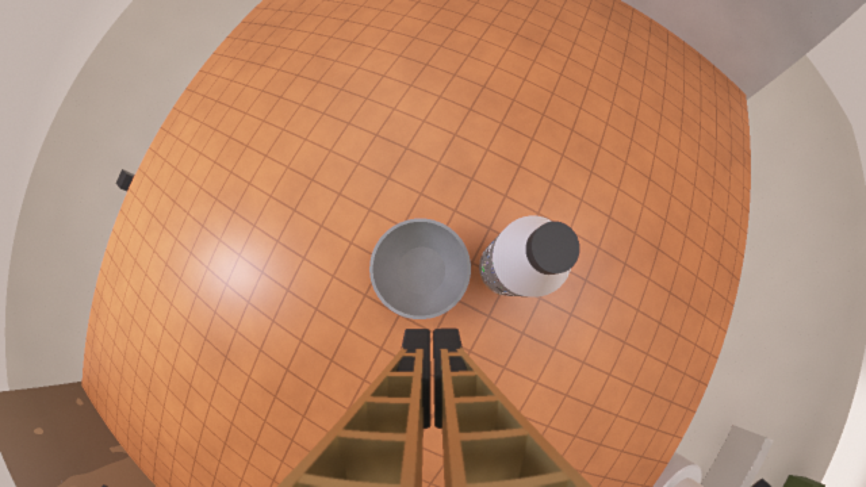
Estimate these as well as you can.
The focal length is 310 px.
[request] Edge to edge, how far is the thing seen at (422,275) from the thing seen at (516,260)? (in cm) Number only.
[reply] 1.1
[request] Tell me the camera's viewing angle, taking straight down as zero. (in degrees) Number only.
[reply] 9
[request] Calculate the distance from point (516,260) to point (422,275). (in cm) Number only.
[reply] 12.3
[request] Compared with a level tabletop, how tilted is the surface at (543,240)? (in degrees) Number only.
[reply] 0
